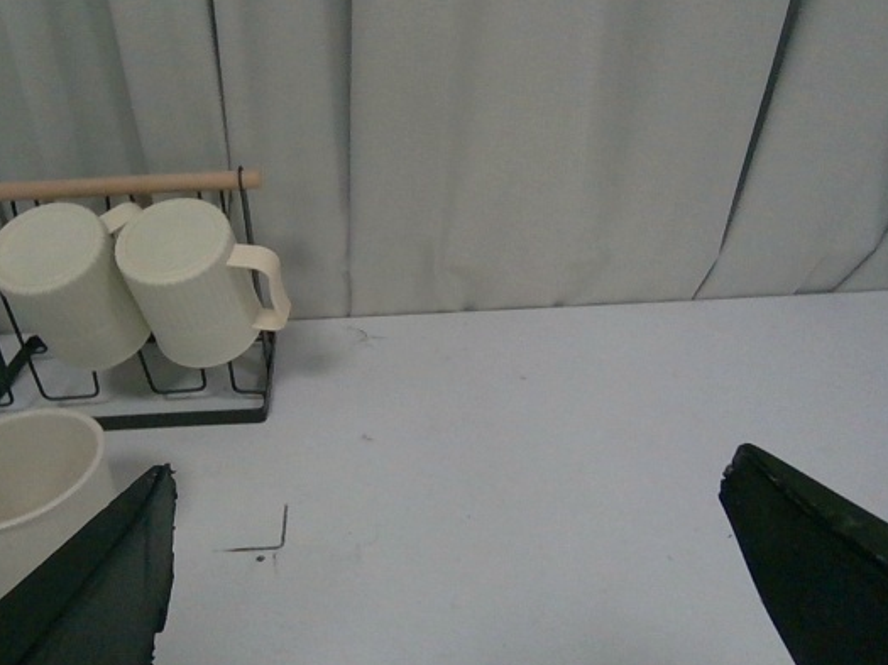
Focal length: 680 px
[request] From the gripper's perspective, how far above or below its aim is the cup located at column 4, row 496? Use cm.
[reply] 22.1 cm down in the wrist view.
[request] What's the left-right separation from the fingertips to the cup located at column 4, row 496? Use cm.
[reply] Maybe 22.5 cm left.
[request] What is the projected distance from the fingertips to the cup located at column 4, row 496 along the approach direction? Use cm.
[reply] Around 21.4 cm forward.
